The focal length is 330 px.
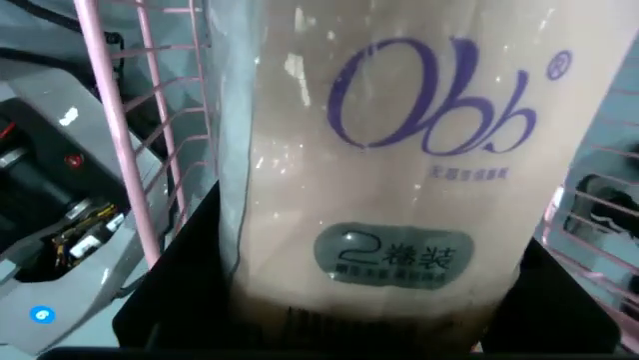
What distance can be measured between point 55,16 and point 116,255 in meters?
0.488

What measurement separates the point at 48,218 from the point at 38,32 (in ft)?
1.273

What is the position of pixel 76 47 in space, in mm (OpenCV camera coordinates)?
(-508, -289, 689)

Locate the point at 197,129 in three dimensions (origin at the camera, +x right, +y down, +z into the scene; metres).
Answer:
(-0.288, -0.131, 0.795)

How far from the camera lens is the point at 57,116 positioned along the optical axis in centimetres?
57.6

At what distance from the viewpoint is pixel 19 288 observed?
2.249 feet

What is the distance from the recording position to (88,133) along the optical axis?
0.597 meters

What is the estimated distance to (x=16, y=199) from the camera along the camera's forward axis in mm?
621

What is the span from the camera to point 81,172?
2.069 feet

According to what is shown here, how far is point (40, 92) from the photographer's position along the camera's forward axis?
552mm

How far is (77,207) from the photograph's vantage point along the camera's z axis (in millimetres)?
678

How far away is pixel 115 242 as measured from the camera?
680 millimetres

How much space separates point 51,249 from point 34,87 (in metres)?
0.398

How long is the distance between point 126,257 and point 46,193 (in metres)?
0.196

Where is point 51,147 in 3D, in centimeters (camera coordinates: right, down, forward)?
(-49.0, -6.7, 60.4)

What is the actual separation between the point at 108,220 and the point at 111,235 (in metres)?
0.036

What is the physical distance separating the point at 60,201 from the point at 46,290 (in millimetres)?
199

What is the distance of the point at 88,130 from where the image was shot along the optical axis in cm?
59.4
